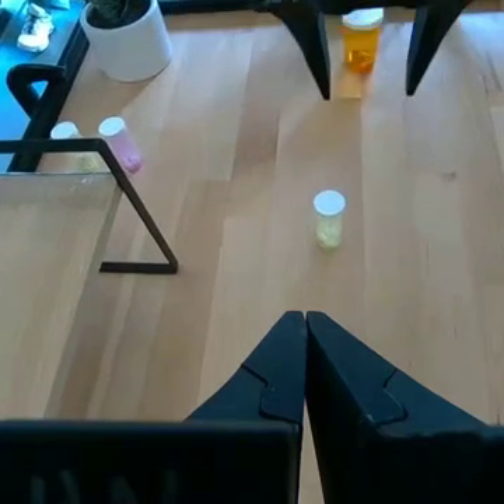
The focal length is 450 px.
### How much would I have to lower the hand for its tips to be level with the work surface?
About 10.9 inches.

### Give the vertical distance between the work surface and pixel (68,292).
About 5.7 inches.

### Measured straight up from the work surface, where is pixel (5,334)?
About 5.8 inches.

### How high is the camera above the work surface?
About 15.0 inches.

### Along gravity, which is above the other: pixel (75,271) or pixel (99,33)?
Pixel (75,271).

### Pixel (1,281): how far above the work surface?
About 5.8 inches.

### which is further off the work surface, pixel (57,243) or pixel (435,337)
Pixel (57,243).

